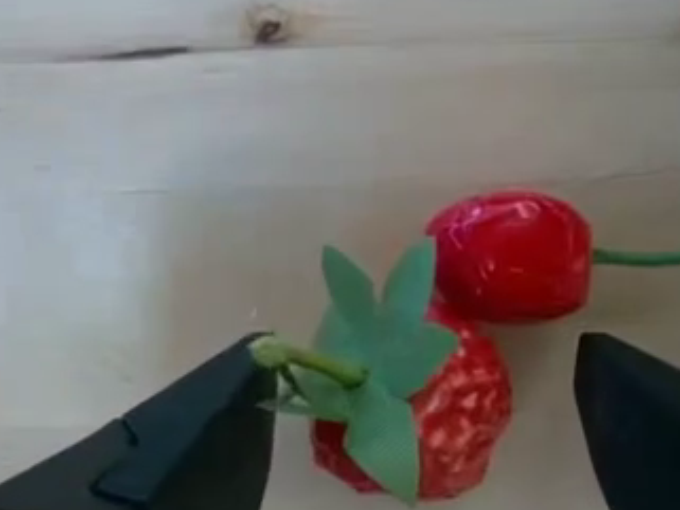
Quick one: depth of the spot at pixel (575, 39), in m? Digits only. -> 0.113
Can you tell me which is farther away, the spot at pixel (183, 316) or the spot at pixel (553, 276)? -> spot at pixel (183, 316)
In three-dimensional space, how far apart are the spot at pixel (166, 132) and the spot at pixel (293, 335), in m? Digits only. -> 0.043
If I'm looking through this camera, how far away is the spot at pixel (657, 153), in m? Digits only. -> 0.114
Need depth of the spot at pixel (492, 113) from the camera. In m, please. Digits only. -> 0.117
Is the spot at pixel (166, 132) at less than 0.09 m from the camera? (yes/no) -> No
